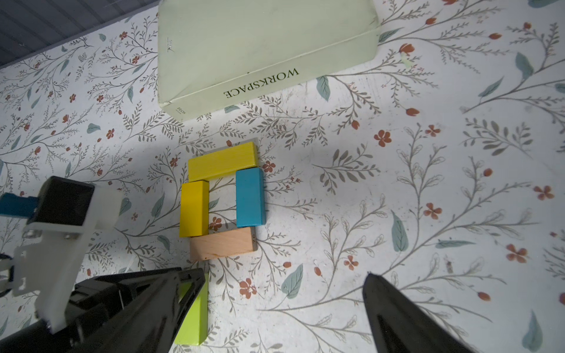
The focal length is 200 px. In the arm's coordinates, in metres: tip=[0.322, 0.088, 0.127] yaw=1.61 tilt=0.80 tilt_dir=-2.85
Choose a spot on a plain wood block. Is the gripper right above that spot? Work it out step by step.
Plain wood block: at (230, 243)
Where the gripper would land: (303, 261)
Error right in the image ≈ -0.075 m
Error up in the image ≈ 0.016 m
Image right, in the arm's axes = (cos(yaw), sin(yaw)) = (cos(1.61), sin(1.61)) = (-0.039, 0.999)
Image up, in the arm's axes = (-sin(yaw), cos(yaw)) = (-0.999, -0.039)
Move = error right × image right + error up × image up = -0.075 × (-0.039, 0.999) + 0.016 × (-0.999, -0.039) = (-0.013, -0.076) m
Target = tip + move = (0.322, 0.088) + (-0.013, -0.076) = (0.309, 0.012) m
Distance to move = √((-0.013)² + (-0.076)²) = 0.077 m
Lined up (within 0.02 m)? 0.077 ≥ 0.02, so no
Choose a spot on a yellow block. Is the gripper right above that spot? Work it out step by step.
Yellow block: at (216, 164)
Where the gripper would land: (303, 261)
Error right in the image ≈ -0.100 m
Error up in the image ≈ 0.101 m
Image right, in the arm's axes = (cos(yaw), sin(yaw)) = (cos(1.61), sin(1.61)) = (-0.039, 0.999)
Image up, in the arm's axes = (-sin(yaw), cos(yaw)) = (-0.999, -0.039)
Move = error right × image right + error up × image up = -0.100 × (-0.039, 0.999) + 0.101 × (-0.999, -0.039) = (-0.097, -0.104) m
Target = tip + move = (0.322, 0.088) + (-0.097, -0.104) = (0.225, -0.016) m
Distance to move = √((-0.097)² + (-0.104)²) = 0.142 m
Lined up (within 0.02 m)? 0.142 ≥ 0.02, so no
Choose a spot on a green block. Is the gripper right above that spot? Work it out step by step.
Green block: at (193, 331)
Where the gripper would land: (303, 261)
Error right in the image ≈ -0.111 m
Error up in the image ≈ -0.064 m
Image right, in the arm's axes = (cos(yaw), sin(yaw)) = (cos(1.61), sin(1.61)) = (-0.039, 0.999)
Image up, in the arm's axes = (-sin(yaw), cos(yaw)) = (-0.999, -0.039)
Move = error right × image right + error up × image up = -0.111 × (-0.039, 0.999) + (-0.064) × (-0.999, -0.039) = (0.068, -0.108) m
Target = tip + move = (0.322, 0.088) + (0.068, -0.108) = (0.390, -0.020) m
Distance to move = √(0.068² + (-0.108)²) = 0.128 m
Lined up (within 0.02 m)? 0.128 ≥ 0.02, so no
